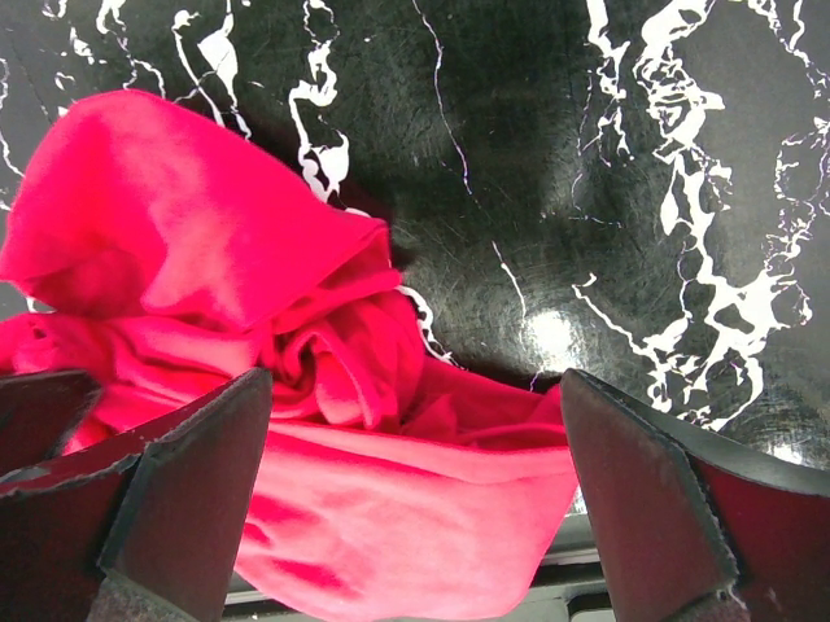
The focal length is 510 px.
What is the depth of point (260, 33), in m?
0.200
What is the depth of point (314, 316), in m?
0.197
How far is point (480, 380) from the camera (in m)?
0.235
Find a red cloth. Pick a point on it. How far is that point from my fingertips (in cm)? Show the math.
Where the fingertips would meet: pixel (414, 382), depth ≈ 14.9 cm
Red cloth: pixel (416, 482), depth ≈ 20.4 cm
Ahead = object depth − fingertip depth = 20.4 − 14.9 = 5.5 cm
Right of the fingertips ≈ 0.0 cm
Down from the fingertips ≈ 4.7 cm
Distance = √(ahead² + right² + down²) = √(5.5² + 0.0² + 4.7²) = 7.2 cm
